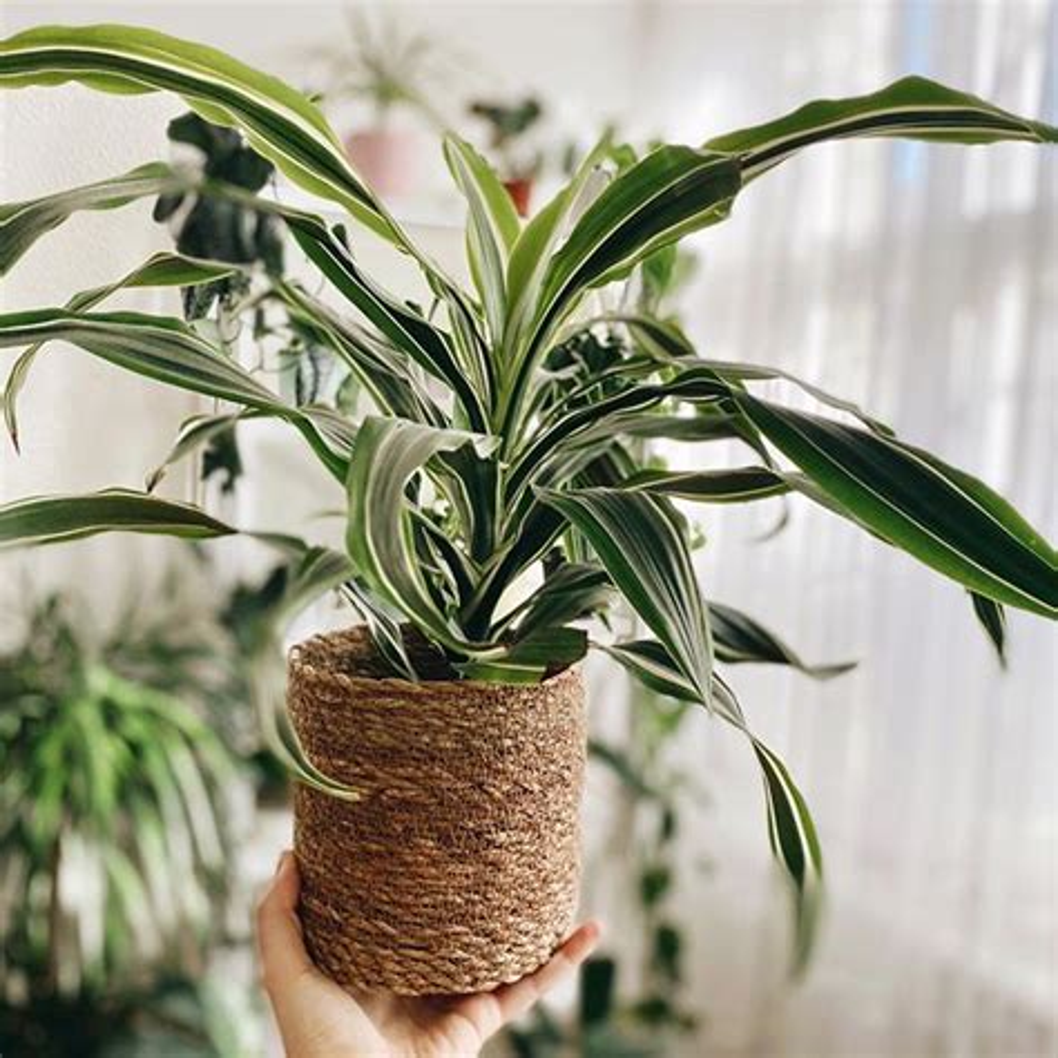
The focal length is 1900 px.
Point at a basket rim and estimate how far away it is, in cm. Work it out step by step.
Pixel: (416, 686)
Edges: (289, 659), (581, 681)
Span in pixels = sqrt((581 - 289)^2 + (681 - 659)^2) = 293 px
Actual span: about 12.8 cm
Distance from the camera = focal length * actual span / span in pixels = 1900 * 12.8 / 293 = 83.0 cm
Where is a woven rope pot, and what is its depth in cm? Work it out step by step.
Pixel: (436, 822)
Edges: (360, 630), (467, 992)
Span in pixels = sqrt((467 - 360)^2 + (992 - 630)^2) = 377 px
Actual span: about 16.7 cm
Distance from the camera = focal length * actual span / span in pixels = 1900 * 16.7 / 377 = 84.2 cm
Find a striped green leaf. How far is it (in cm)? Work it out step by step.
Pixel: (775, 786)
Edges: (646, 639), (815, 938)
Span in pixels = sqrt((815 - 646)^2 + (938 - 639)^2) = 343 px
Actual span: about 14.5 cm
Distance from the camera = focal length * actual span / span in pixels = 1900 * 14.5 / 343 = 80.3 cm
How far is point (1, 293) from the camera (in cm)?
99.7
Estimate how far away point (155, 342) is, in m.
0.798
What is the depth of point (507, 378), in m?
0.856
